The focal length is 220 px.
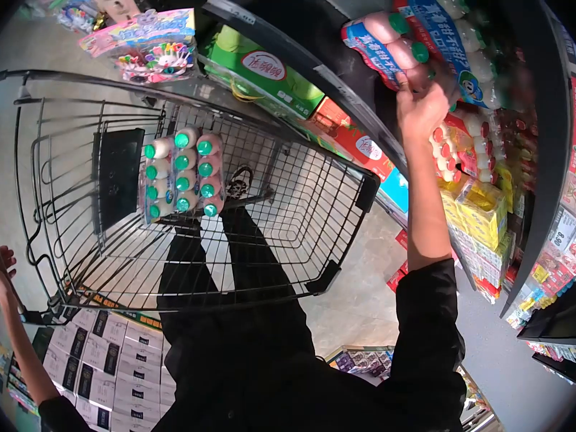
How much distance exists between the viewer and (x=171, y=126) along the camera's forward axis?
0.568 metres

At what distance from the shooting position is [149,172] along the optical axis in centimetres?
45.5

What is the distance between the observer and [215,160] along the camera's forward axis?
0.498 meters

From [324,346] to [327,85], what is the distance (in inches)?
86.43

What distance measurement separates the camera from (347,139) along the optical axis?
60.6 cm

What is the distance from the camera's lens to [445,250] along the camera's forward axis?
0.250 m

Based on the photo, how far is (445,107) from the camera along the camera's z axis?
0.228 meters

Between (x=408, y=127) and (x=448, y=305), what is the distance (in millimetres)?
248

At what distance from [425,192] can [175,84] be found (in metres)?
1.002

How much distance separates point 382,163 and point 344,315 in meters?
1.575

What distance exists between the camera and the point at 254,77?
478 mm

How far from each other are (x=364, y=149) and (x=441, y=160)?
28.9 centimetres

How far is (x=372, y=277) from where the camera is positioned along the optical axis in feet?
5.584

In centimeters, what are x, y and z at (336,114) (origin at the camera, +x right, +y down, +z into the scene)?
(13.6, -28.5, 56.7)

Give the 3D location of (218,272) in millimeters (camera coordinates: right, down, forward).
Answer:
(-355, 285, 1064)

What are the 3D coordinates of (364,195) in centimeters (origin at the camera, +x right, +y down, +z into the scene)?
(16.1, -4.3, 44.5)

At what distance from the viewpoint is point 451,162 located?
0.360 m
